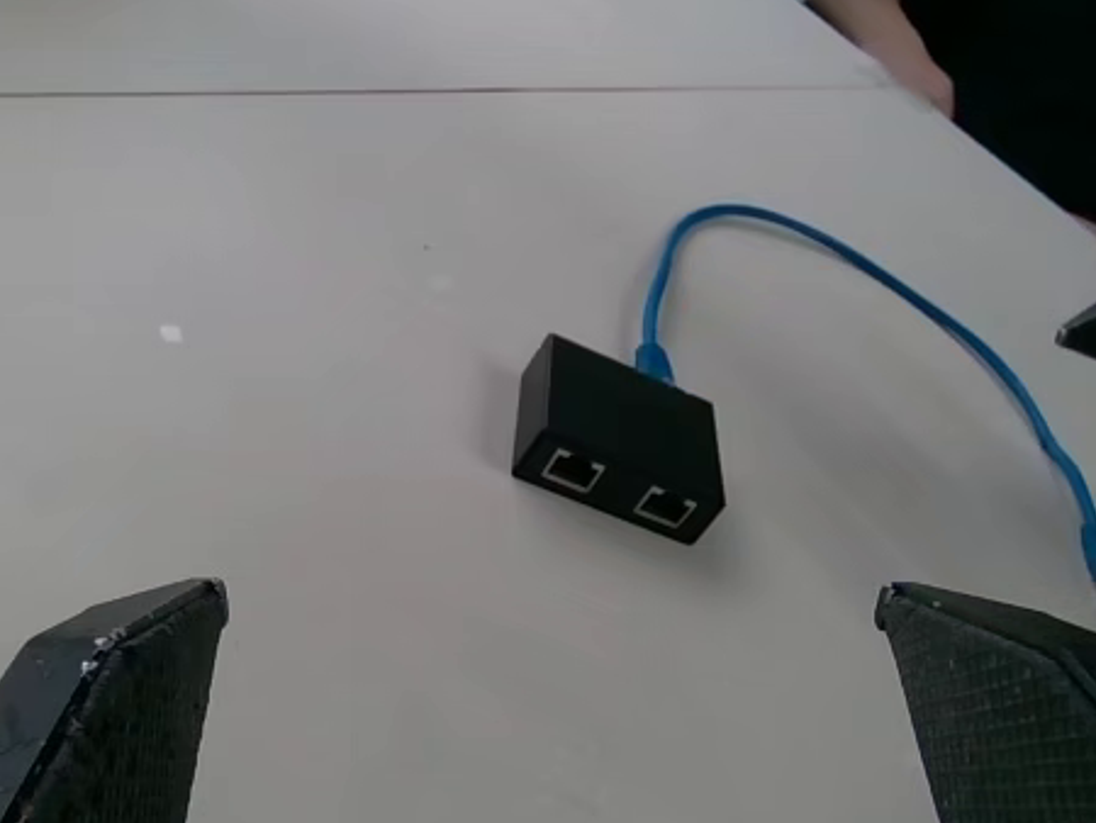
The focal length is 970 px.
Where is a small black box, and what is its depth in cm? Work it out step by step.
Pixel: (612, 439)
Endpoints: (520, 400), (721, 480)
Span in the image = sqrt((721 - 520)^2 + (480 - 400)^2) = 216 px
Real span: about 5.7 cm
Distance = focal length * real span / span in the image = 970 * 5.7 / 216 = 25.6 cm
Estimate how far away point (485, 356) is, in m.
0.279
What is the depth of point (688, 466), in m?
0.254
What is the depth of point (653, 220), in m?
0.377
